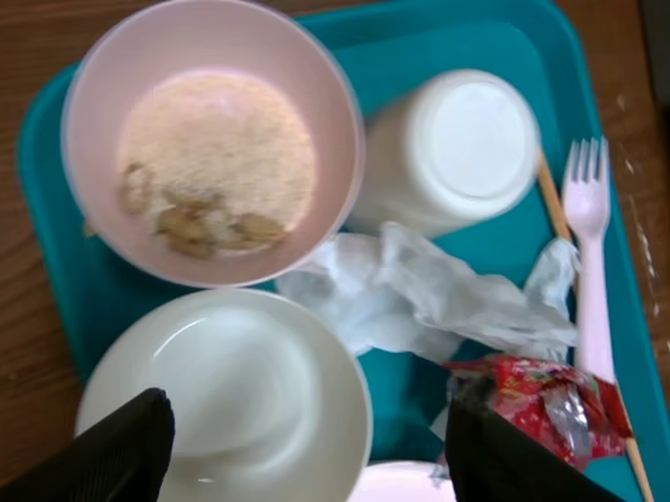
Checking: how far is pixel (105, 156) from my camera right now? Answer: 19.0 centimetres
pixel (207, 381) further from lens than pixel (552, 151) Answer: nope
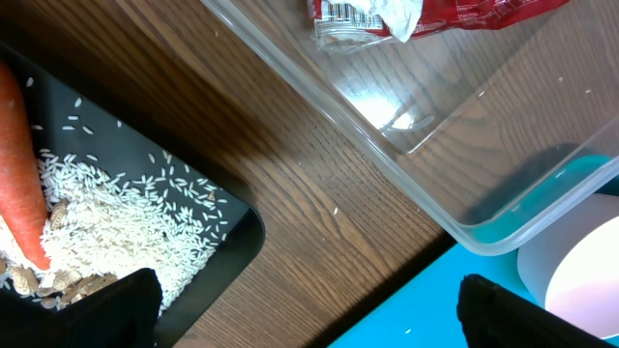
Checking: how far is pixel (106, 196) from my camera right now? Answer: 19.7 centimetres
